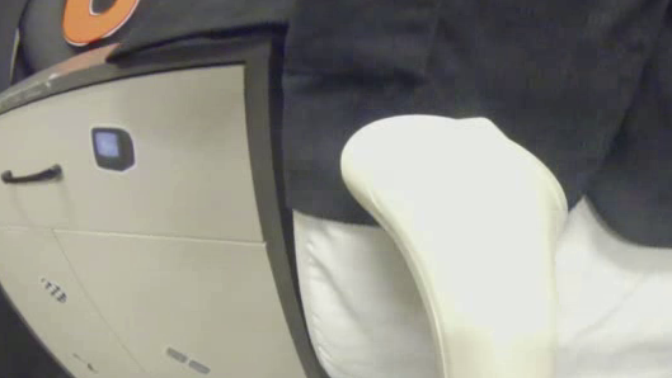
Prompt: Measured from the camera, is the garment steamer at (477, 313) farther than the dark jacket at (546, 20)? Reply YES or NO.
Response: NO

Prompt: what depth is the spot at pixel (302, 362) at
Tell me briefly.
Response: It's about 38.3 centimeters away.

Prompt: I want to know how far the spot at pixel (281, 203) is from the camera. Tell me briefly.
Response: Approximately 28.0 centimeters.

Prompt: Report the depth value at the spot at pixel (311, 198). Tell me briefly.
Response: Estimated at 21.5 centimeters.

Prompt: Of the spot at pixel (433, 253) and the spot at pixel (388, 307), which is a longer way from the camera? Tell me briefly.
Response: the spot at pixel (388, 307)

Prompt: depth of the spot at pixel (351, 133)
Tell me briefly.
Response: Estimated at 20.0 centimeters.

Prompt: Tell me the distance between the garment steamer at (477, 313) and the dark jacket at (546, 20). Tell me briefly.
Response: The distance is about 16.5 centimeters.

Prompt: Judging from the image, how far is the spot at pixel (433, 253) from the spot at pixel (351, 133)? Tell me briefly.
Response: They're about 10.1 centimeters apart.

